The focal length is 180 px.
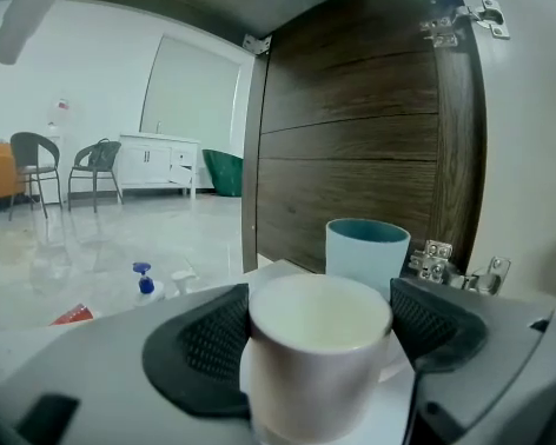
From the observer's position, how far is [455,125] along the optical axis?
10.8cm

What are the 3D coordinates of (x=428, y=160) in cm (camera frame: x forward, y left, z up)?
(14.0, -15.9, 6.4)

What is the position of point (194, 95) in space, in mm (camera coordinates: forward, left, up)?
(2500, 1486, 2028)

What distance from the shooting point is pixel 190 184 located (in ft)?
7.749

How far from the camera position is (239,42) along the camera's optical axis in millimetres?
316

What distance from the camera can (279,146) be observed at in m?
0.334

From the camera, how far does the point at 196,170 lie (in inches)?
110.48

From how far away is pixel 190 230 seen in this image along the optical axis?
1223mm

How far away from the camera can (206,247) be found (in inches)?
38.16

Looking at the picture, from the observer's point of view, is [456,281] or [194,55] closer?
[456,281]

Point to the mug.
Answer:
(318, 354)

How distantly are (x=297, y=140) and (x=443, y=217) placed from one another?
10.08 inches

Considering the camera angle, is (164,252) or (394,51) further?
(164,252)

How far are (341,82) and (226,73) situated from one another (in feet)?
12.140

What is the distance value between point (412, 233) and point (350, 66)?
25.4 cm

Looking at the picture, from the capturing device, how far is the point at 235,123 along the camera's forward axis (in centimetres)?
305.0

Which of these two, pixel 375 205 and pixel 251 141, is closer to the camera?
pixel 375 205

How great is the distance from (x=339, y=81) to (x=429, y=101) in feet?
0.461
